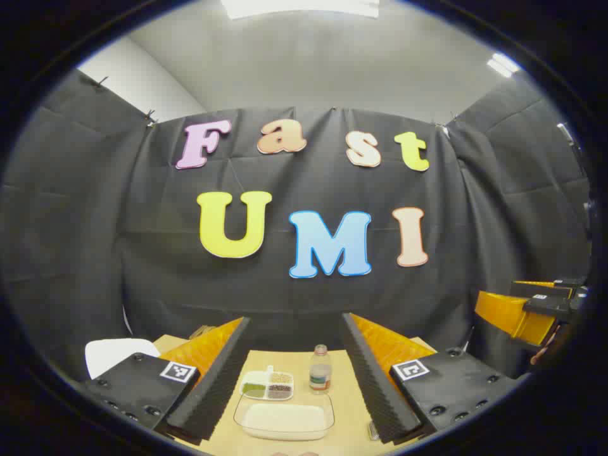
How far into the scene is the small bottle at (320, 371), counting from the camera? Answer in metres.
Approx. 0.410 m
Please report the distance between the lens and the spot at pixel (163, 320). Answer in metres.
Approx. 0.756 m
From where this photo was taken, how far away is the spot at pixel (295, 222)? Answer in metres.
Approx. 0.889 m
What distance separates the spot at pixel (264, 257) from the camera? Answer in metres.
Approx. 0.865 m
